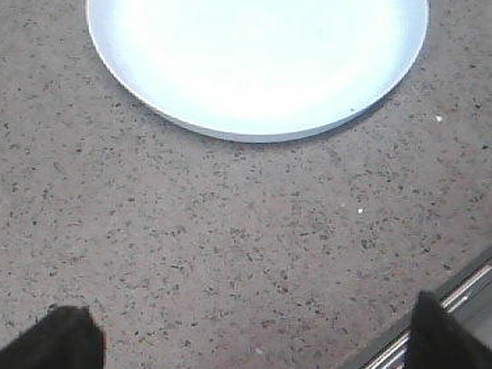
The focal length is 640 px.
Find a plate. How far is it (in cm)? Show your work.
Location: (255, 21)
Edges: (89, 32), (425, 32)
Span in pixels = 425 - 89 = 336 px
Physical span ≈ 17.8 cm
Distance = focal length × physical span / span in pixels = 640 × 17.8 / 336 = 33.9 cm
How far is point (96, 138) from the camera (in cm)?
32.7
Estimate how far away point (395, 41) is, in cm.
35.2
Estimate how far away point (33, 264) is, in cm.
29.3
